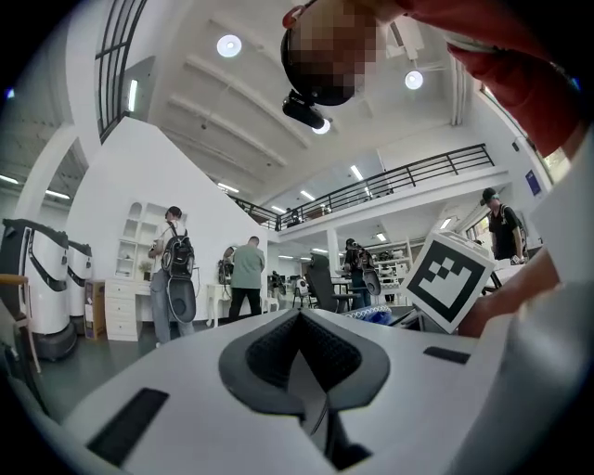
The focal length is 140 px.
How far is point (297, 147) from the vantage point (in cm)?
520.5

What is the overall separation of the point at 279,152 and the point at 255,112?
1965 mm

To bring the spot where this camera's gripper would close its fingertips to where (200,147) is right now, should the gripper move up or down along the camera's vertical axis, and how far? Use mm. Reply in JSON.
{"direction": "up", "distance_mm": 3690}

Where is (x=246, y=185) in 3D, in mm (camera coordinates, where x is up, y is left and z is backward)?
(2911, 2774, -7148)

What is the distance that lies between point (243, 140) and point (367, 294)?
625.0 cm

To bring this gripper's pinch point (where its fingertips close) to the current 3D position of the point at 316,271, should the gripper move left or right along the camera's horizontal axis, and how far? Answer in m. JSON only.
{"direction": "right", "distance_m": 0.193}

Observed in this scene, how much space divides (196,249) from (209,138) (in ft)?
15.959

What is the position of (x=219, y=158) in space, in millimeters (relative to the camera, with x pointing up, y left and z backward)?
(3521, 3406, -5205)

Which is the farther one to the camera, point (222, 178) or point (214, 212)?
point (222, 178)

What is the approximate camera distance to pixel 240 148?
4925mm

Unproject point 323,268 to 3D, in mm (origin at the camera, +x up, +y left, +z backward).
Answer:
(-361, -311, -1622)

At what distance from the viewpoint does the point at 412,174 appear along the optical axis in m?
3.159

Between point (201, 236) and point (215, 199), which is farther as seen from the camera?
point (215, 199)

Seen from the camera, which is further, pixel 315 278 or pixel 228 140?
pixel 228 140

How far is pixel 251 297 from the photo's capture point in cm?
205.6

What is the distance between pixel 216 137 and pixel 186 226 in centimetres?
447.3

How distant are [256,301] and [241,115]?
558.3 centimetres

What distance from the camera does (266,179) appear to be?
22.471 feet

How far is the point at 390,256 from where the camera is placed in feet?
10.636

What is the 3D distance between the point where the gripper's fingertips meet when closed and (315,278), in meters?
1.323

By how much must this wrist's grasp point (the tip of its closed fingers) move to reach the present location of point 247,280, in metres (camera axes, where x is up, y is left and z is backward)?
(-0.606, 0.780, -1.945)

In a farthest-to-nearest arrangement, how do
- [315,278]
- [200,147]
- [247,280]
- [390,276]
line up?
[200,147] → [390,276] → [247,280] → [315,278]

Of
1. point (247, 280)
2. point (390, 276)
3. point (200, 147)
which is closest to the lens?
point (247, 280)

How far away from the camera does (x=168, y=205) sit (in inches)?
70.66

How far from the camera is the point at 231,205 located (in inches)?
113.78

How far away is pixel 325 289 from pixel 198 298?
6.851 feet

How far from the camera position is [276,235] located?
5715 mm
